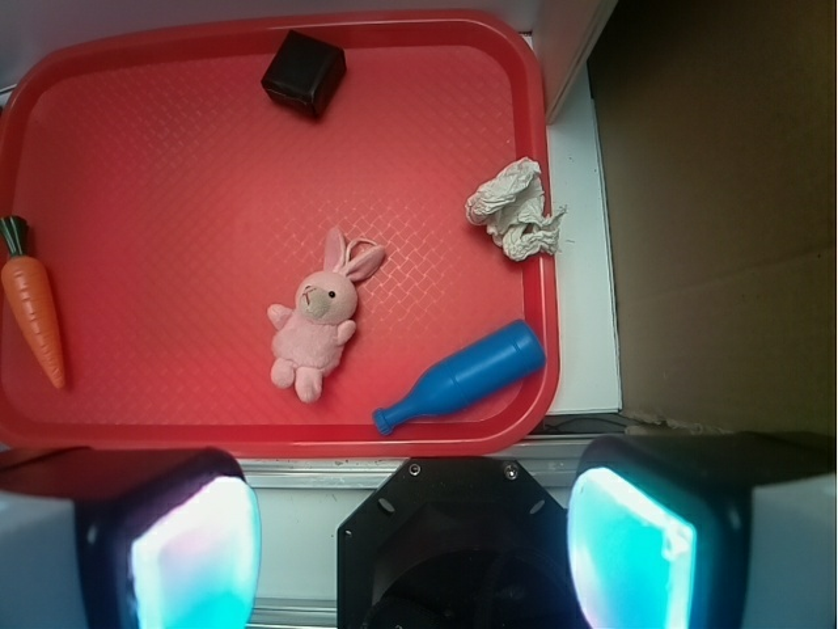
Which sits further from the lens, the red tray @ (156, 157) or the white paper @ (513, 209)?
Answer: red tray
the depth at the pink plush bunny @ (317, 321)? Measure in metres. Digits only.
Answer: 0.244
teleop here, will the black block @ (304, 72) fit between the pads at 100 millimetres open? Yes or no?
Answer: Yes.
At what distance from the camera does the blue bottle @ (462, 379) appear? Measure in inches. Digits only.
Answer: 9.4
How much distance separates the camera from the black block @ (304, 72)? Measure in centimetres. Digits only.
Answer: 26.9
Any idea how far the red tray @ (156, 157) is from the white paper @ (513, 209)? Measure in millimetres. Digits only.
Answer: 243
